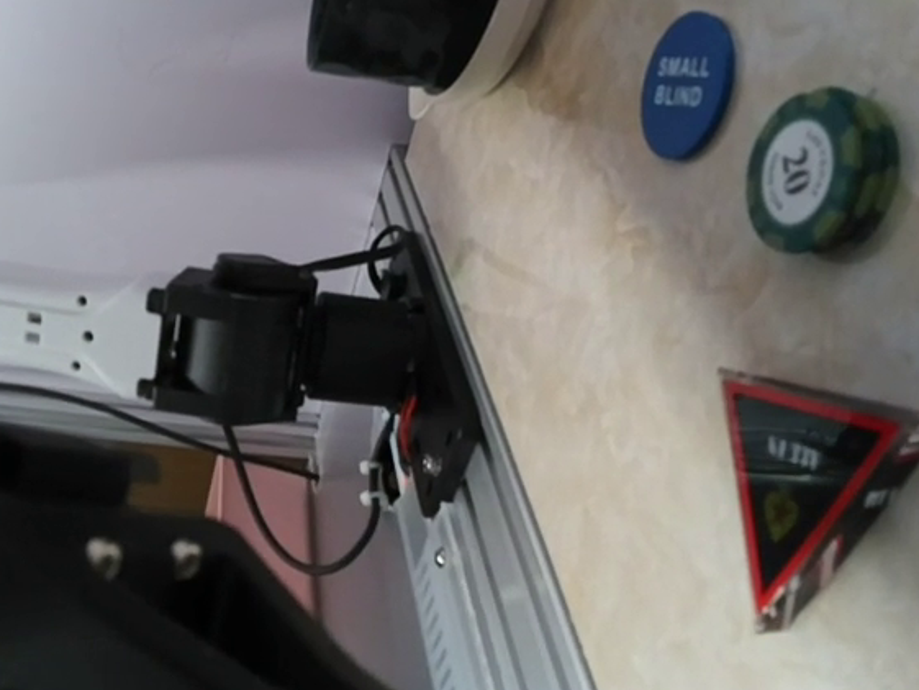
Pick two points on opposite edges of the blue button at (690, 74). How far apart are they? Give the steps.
Physical size ≈ 4.8 cm
Edges: (671, 160), (704, 14)
Size in pixels = sqrt((704 - 671)^2 + (160 - 14)^2) = 150 px
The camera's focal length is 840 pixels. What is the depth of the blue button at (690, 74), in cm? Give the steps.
Depth = focal length * physical size / size in pixels = 840 * 4.8 / 150 = 26.9 cm
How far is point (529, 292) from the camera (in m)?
0.364
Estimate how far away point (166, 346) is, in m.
0.419
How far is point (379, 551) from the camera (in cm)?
53.1
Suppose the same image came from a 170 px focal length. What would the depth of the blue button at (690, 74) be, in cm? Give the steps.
Depth = focal length * physical size / size in pixels = 170 * 4.8 / 150 = 5.4 cm
